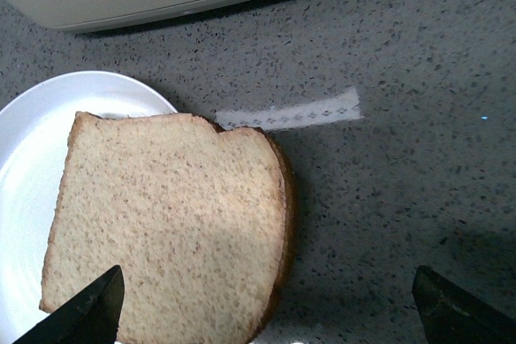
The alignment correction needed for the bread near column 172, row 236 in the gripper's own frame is 34 millimeters to the left and 20 millimeters down.
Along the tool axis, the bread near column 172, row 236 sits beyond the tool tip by 46 millimeters.
